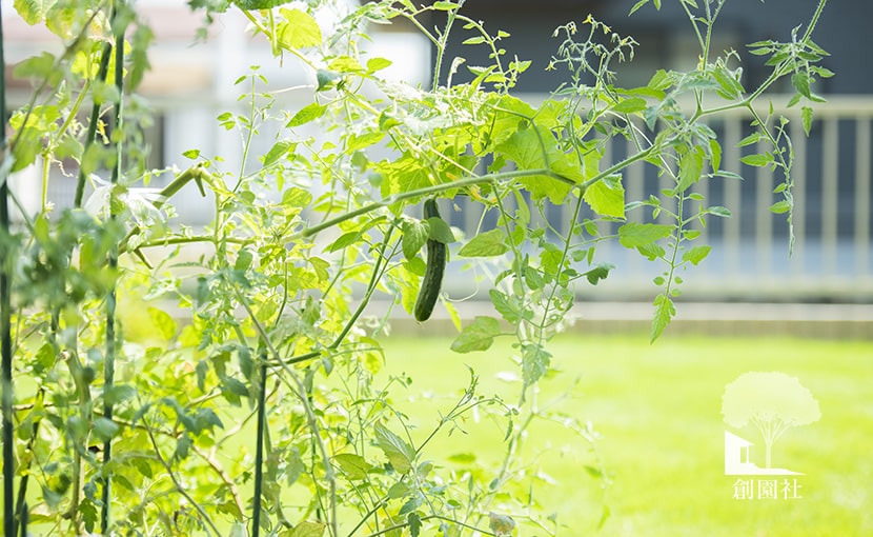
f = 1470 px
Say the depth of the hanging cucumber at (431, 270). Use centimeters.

About 235.0 centimeters

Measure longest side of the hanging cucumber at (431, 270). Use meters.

About 0.190 meters

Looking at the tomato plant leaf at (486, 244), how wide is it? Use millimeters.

About 39 millimeters

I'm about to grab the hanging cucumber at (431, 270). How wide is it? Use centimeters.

About 3.2 centimeters

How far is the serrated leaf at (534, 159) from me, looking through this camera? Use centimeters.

About 228.4 centimeters

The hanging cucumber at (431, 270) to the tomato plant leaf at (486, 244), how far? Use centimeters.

About 9.8 centimeters

